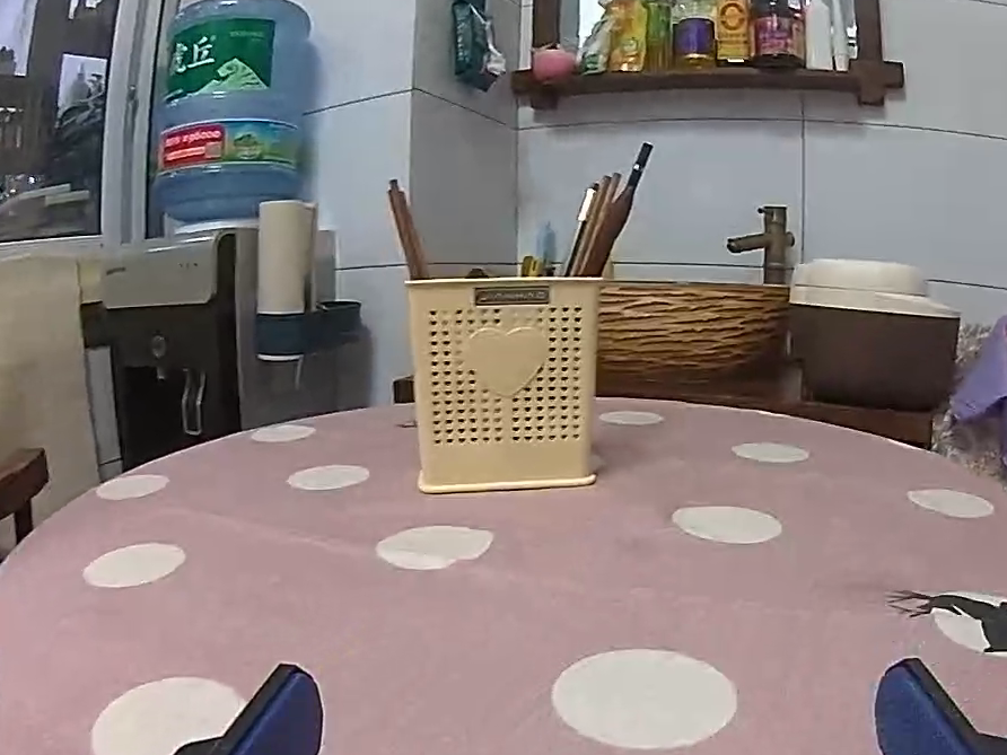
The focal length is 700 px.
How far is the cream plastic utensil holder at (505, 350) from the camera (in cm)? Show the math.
True size ≈ 12.9 cm
Edges: (415, 386), (594, 383)
Size in pixels = sqrt((594 - 415)^2 + (386 - 383)^2) = 179 px
Depth = focal length * true size / size in pixels = 700 * 12.9 / 179 = 50.4 cm
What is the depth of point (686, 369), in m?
0.961
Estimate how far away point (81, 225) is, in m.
0.929
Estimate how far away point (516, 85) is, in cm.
127.0
